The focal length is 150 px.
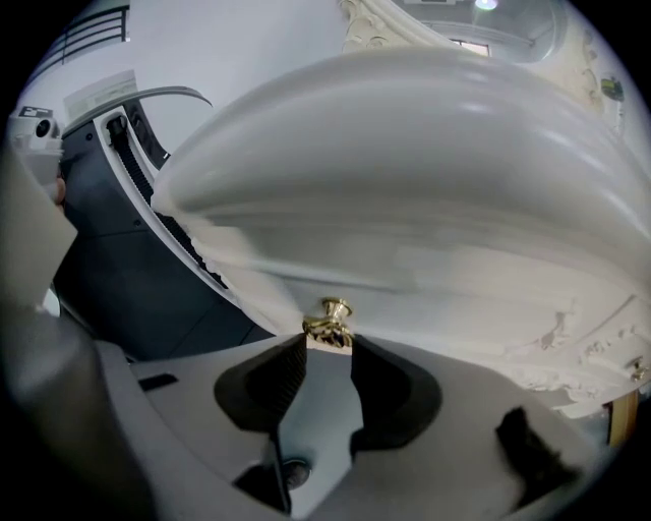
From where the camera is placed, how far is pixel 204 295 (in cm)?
35.1

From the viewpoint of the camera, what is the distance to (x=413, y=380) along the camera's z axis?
4.7 cm

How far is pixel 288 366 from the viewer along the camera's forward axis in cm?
8.0

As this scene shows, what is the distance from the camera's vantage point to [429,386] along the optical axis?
4.2 centimetres

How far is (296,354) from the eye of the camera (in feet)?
0.294

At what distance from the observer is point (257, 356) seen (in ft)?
0.211

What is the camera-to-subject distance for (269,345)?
0.078 m

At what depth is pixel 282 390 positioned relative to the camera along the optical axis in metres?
0.070
